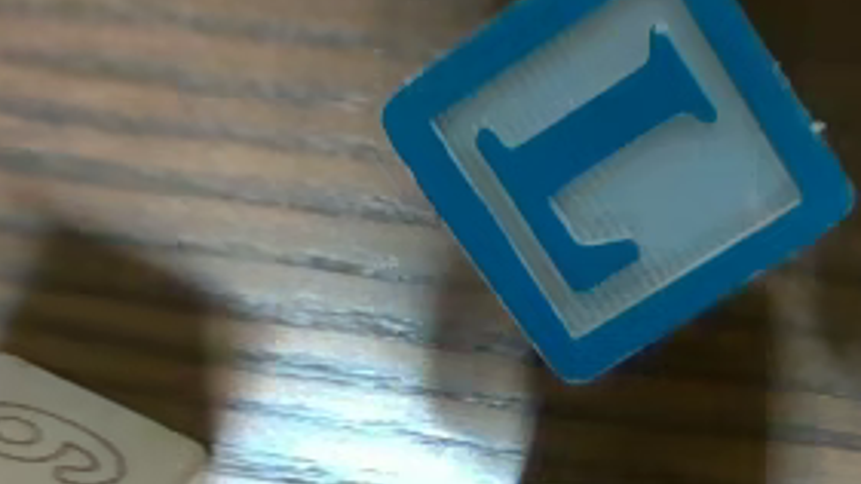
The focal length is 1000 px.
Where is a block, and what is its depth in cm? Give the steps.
Position in the image: (608, 136)
Edges: (517, 3), (716, 301)
Apparent size = √((716 − 517)² + (301 − 3)²) = 358 px
Real size ≈ 3.0 cm
Distance = focal length × real size ÷ apparent size = 1000 × 3.0 ÷ 358 = 8.4 cm
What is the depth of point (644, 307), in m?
0.085
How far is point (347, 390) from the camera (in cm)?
12.1
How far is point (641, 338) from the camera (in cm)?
8.6
